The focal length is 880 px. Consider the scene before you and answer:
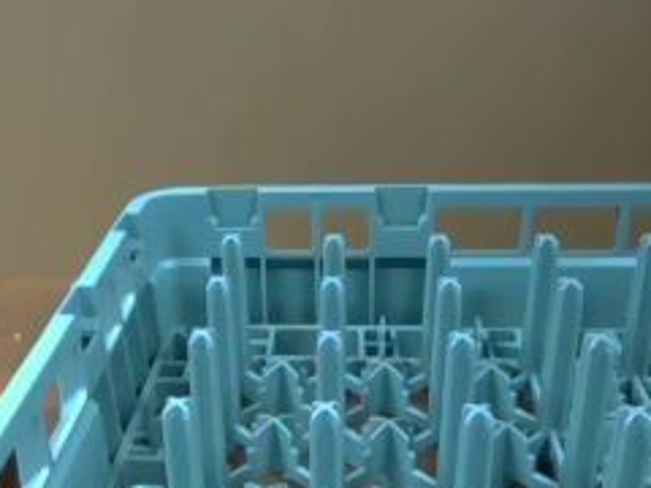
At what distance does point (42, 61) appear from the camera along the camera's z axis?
582 mm

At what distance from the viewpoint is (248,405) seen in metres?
0.460

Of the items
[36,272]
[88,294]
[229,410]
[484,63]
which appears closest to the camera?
[88,294]

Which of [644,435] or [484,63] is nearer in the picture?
[644,435]

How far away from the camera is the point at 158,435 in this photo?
0.430 m

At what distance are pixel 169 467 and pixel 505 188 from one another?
0.258m

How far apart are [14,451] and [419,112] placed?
381 mm

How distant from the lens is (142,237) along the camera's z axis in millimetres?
476

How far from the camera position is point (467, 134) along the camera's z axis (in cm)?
59.9

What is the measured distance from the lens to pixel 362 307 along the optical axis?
0.515 meters

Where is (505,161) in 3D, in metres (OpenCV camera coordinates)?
(0.119, -0.054, 0.606)

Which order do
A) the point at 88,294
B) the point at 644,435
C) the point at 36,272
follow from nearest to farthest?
the point at 644,435, the point at 88,294, the point at 36,272

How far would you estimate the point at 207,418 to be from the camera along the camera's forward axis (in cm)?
38.4

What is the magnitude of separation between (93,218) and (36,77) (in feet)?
0.342

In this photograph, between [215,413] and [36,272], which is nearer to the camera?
[215,413]

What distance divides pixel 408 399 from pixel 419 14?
10.12 inches

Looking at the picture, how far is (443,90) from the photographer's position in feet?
1.934

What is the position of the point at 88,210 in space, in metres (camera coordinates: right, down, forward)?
(-0.170, -0.024, 0.619)

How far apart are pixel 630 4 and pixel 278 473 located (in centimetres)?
36.9

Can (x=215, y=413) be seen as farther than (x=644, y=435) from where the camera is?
Yes

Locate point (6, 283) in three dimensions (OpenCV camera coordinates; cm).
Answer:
(-23.4, 2.9, 62.8)

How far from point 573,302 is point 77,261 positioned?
360 millimetres

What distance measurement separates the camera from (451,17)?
22.55 inches
